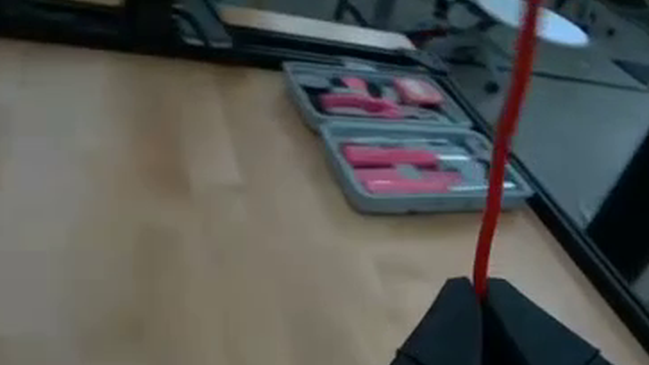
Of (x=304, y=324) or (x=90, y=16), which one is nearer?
(x=304, y=324)

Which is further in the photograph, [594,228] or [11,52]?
[594,228]

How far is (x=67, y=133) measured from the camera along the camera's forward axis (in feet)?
1.716

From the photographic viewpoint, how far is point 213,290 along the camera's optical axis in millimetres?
414

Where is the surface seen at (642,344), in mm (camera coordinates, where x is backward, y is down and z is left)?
(-459, 140, -275)

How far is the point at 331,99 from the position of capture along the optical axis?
0.649 metres

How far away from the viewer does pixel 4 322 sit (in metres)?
0.362

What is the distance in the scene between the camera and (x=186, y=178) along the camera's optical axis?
0.510 meters

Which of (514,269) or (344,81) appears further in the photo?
(344,81)

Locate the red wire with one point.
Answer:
(483, 276)

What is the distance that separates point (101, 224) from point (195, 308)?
0.101 m

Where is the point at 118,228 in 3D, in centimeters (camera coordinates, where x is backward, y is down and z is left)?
(-44.3, 3.3, 14.3)

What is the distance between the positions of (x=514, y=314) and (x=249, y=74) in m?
0.634

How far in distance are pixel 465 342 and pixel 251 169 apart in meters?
0.476

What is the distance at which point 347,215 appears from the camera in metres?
0.518

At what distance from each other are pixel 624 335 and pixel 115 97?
513 mm

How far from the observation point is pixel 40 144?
1.645ft

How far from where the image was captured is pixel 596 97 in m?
3.387
